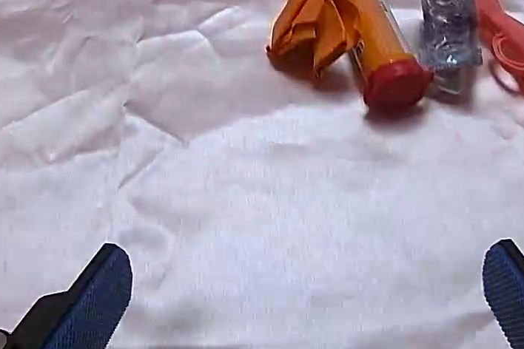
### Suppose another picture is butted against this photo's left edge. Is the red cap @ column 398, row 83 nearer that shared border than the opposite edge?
no

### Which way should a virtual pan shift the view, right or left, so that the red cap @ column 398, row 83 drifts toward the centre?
right

